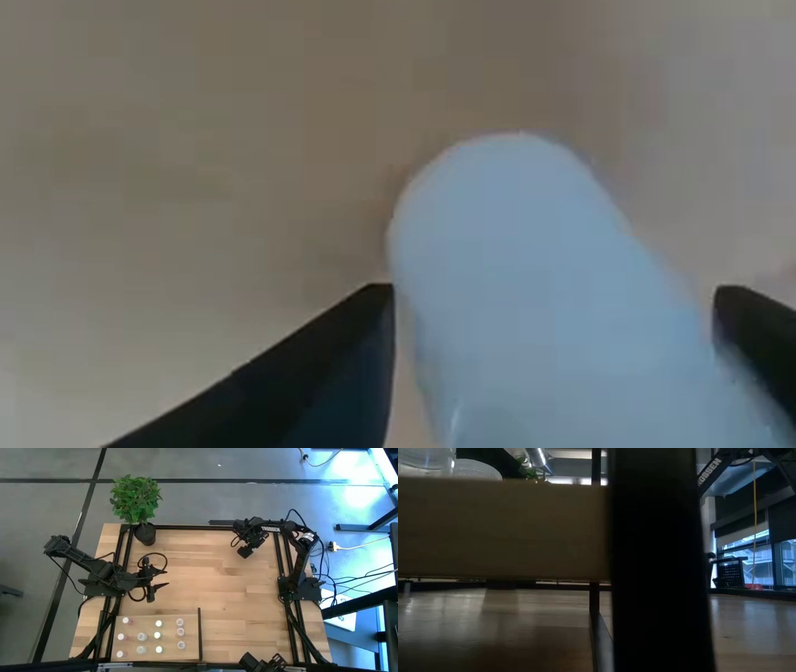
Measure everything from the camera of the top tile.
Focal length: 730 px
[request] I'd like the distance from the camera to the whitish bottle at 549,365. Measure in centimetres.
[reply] Seen from the camera, the whitish bottle at 549,365 lies at a depth of 8.5 centimetres.
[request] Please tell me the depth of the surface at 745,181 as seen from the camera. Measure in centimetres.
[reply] The distance between the lens and the surface at 745,181 is 11.1 centimetres.
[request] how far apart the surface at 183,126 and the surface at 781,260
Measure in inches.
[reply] The distance separating the surface at 183,126 and the surface at 781,260 is roughly 4.0 inches.
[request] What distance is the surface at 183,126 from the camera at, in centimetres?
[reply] The distance between the lens and the surface at 183,126 is 9.5 centimetres.
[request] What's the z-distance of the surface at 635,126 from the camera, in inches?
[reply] Seen from the camera, the surface at 635,126 lies at a depth of 4.1 inches.
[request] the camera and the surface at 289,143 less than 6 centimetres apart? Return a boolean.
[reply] False
